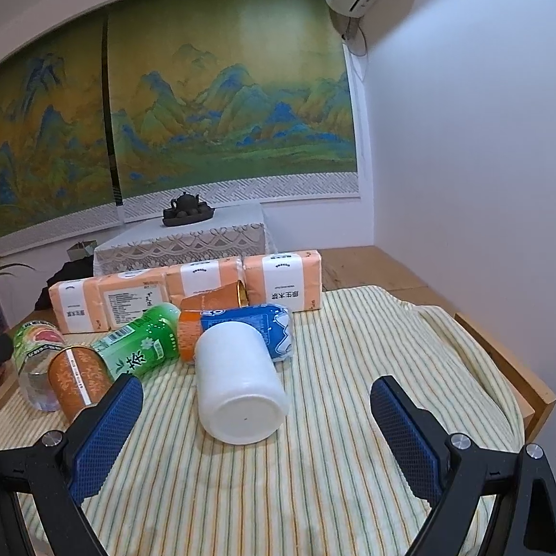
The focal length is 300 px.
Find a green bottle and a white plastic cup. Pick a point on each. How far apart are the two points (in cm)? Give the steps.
Green bottle: at (145, 343), depth ≈ 31.8 cm
White plastic cup: at (242, 397), depth ≈ 20.5 cm
Offset in the image plane ≈ 11.6 cm
Depth offset = 31.8 - 20.5 = 11.3 cm
Straight-line distance = sqrt(offset in the image plane^2 + depth offset^2) = sqrt(11.6^2 + 11.3^2) = 16.2 cm
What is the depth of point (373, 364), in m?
0.31
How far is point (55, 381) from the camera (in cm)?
24.3
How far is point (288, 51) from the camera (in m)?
1.33
